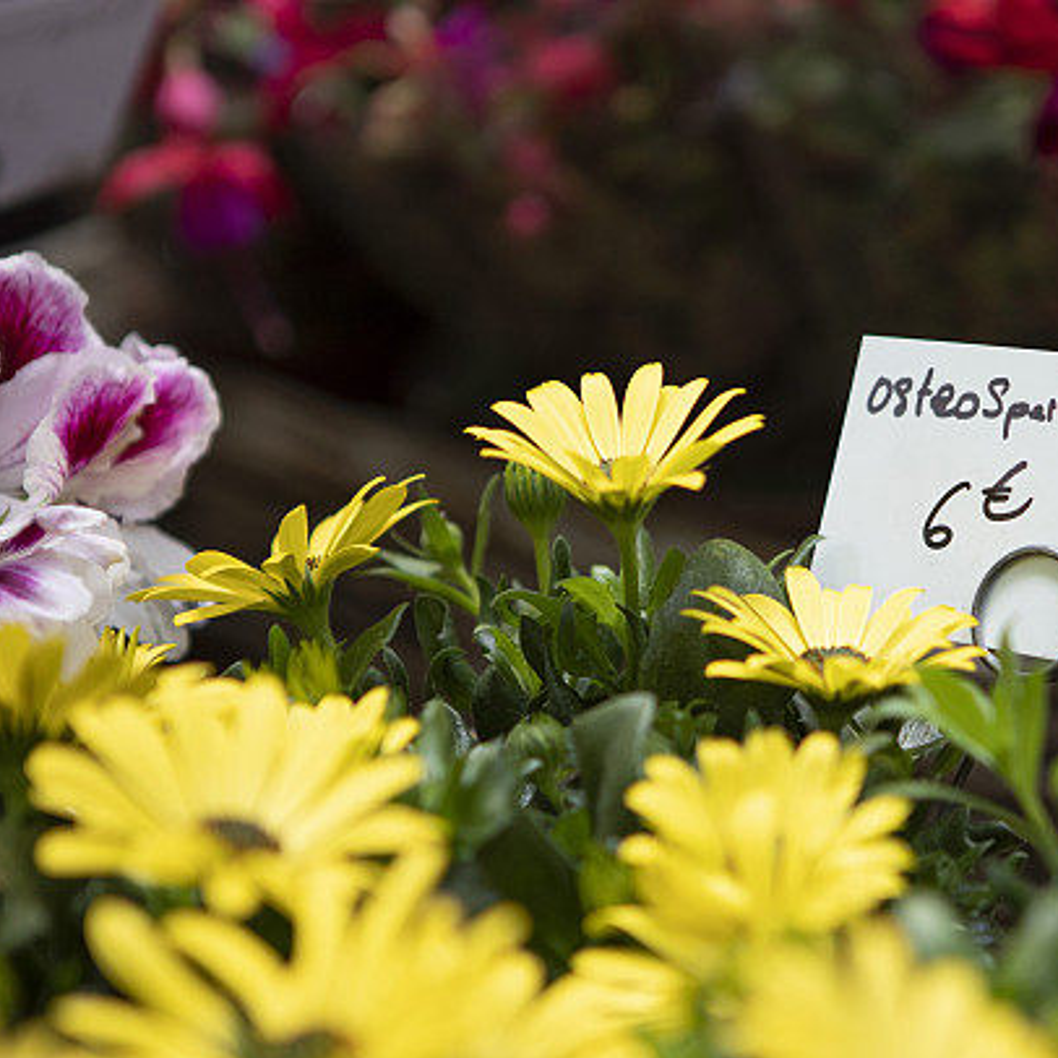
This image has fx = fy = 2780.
teleop here, will the white and purple flower at column 123, row 433 fit between the pads at 2.8 centimetres open?
=> No.
Please tell me whether the yellow daisy flower at column 327, row 988 or the small white label at column 986, row 483 is farther from the camera.
=> small white label
Estimate, in the real 3D scene, the distance from the yellow daisy flower at column 327, row 988 to the white and purple flower at column 123, row 433. Measure in centimeters.
=> 18.1
